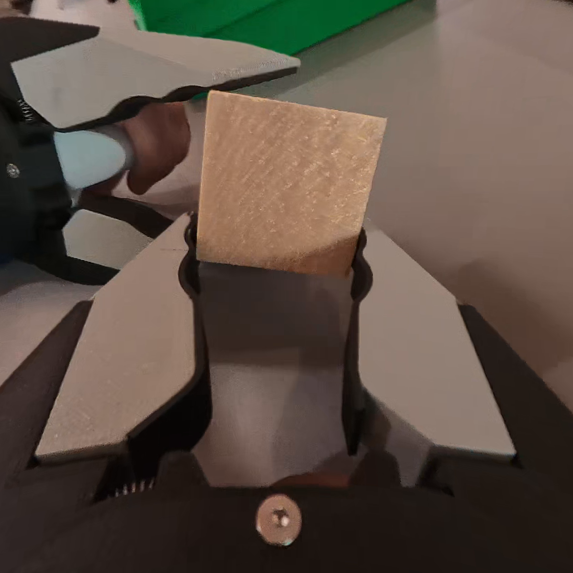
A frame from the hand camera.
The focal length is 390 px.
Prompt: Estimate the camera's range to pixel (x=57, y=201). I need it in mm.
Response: 160 mm

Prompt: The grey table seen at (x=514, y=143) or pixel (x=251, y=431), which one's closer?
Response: Pixel (x=251, y=431)

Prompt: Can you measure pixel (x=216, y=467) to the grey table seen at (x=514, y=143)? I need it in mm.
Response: 244 mm

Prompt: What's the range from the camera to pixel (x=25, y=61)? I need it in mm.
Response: 127 mm

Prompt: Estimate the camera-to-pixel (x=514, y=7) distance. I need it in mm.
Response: 309 mm

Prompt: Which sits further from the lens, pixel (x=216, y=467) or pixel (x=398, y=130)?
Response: Pixel (x=398, y=130)

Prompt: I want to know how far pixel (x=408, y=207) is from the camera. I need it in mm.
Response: 226 mm

